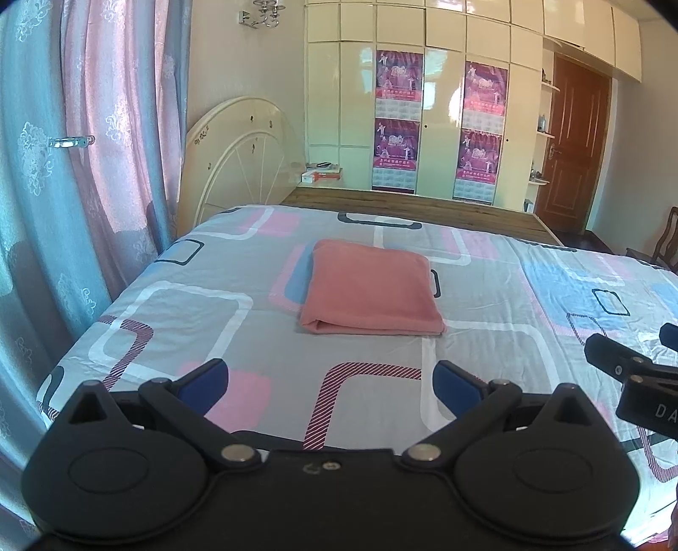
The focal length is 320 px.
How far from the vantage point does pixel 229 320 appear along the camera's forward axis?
552mm

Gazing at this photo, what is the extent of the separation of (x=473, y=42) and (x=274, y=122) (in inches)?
71.88

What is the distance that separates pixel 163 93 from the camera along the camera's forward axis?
2.426 ft

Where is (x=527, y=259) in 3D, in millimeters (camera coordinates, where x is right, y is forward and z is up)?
(545, 756, 81)

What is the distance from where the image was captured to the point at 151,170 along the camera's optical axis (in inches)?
28.13

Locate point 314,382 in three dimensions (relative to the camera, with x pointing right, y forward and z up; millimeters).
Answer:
(-26, 439, -136)

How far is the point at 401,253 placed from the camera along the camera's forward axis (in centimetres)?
68.0

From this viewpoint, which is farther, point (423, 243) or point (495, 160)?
point (495, 160)

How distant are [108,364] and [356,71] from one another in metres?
2.649

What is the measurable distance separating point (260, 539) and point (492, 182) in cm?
300.9

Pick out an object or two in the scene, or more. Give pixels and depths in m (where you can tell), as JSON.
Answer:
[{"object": "brown door", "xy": [572, 144], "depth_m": 2.391}, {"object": "chair", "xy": [668, 237]}, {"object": "bare wooden bed board", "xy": [403, 208], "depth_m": 2.006}, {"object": "salmon-pink cloth", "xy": [371, 290], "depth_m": 0.577}, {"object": "patterned bed sheet", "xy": [212, 314], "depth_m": 0.566}]

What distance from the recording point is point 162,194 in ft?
2.546

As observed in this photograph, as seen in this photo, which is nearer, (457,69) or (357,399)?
(357,399)

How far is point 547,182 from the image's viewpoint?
2.547 meters

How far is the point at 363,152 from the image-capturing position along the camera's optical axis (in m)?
2.557

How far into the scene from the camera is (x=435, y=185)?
8.529 ft

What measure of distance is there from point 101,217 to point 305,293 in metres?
0.543

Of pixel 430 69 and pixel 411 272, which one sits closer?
pixel 411 272
